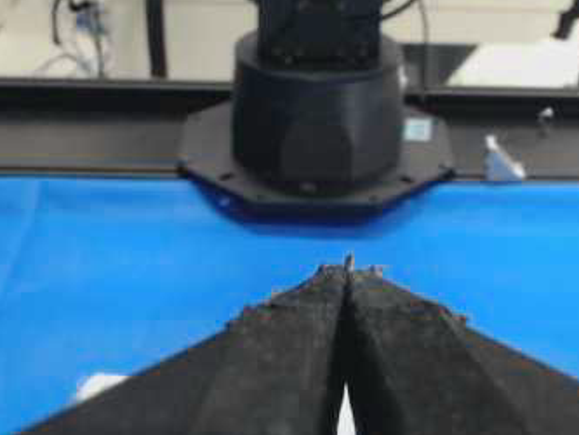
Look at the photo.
**Question:** The spot at (298, 68) further away than the spot at (485, 117)?
[A] Yes
[B] No
**Answer:** B

**Question:** Estimate how far from the lens the spot at (336, 190) is.
[A] 80 cm
[B] 39 cm
**Answer:** A

**Question:** Could you estimate how far the spot at (430, 214) is from the camera?
[A] 138 cm
[B] 80 cm
**Answer:** B

**Question:** In this picture, how far from the camera is the spot at (350, 178)?
[A] 345 cm
[B] 80 cm
[C] 212 cm
[D] 130 cm
**Answer:** B

**Question:** Distance of the spot at (571, 150) from camera < 60 cm?
[A] Yes
[B] No
**Answer:** B

**Question:** Let me know the depth of the spot at (289, 180).
[A] 80 cm
[B] 171 cm
**Answer:** A

